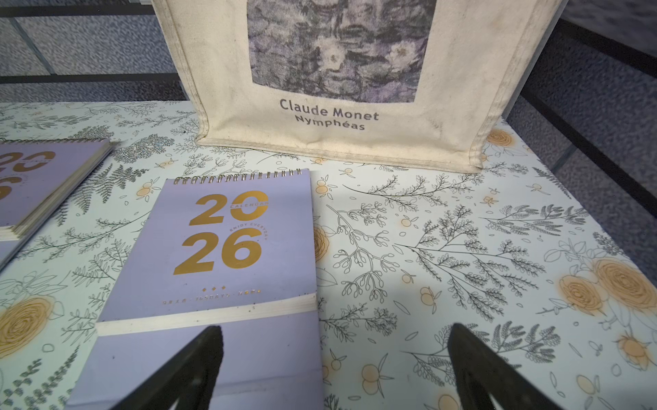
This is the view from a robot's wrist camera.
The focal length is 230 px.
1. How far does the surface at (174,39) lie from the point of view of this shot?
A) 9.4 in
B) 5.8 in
A) 9.4 in
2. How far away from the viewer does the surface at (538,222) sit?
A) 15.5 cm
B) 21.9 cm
B) 21.9 cm
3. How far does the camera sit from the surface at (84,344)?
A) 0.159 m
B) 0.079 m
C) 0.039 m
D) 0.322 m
A) 0.159 m
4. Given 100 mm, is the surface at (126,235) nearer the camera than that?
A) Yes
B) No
B) No
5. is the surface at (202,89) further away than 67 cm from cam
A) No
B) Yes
A) No
